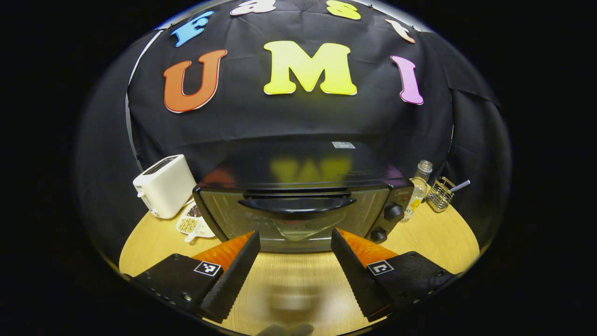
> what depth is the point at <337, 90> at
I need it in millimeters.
451 mm.
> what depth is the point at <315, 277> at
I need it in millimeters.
205 mm.
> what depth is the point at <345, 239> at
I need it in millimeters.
119 mm.
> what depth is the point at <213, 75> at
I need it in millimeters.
386 mm.
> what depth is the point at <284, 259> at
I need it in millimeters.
249 mm.
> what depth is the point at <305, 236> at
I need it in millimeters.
220 mm.
